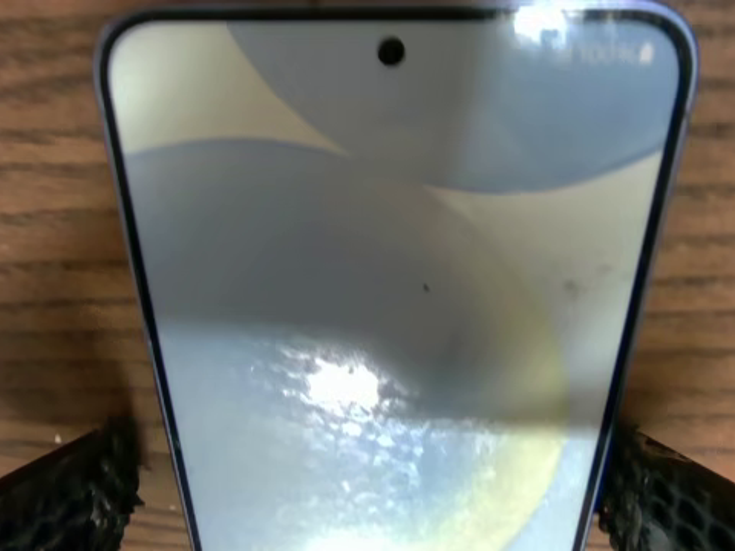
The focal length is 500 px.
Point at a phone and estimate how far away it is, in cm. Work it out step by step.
Location: (389, 230)
Edge pixels: (135, 275), (646, 275)
Span in pixels = 646 − 135 = 511 px
Physical span ≈ 8.1 cm
Depth = focal length × physical span / span in pixels = 500 × 8.1 / 511 = 7.9 cm
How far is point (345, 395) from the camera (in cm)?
8.8
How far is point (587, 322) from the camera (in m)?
0.082
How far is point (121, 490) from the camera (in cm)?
9.2
